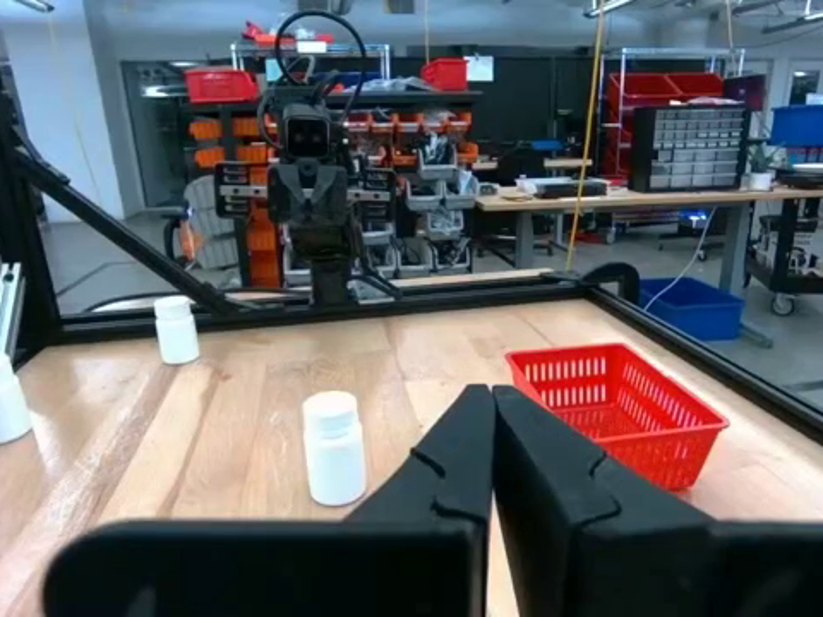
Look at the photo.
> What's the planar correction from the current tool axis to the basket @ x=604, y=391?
It's 14.3 centimetres to the right and 18.5 centimetres down in the gripper's frame.
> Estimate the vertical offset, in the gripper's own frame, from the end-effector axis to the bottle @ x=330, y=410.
For the arm to point straight at the bottle @ x=330, y=410, its up/down shift in the gripper's frame is 13.4 centimetres down.
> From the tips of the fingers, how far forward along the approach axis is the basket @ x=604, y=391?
The basket @ x=604, y=391: 34.3 centimetres.
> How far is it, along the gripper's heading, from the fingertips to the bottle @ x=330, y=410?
That'd be 22.5 centimetres.
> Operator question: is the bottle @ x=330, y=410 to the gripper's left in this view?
yep
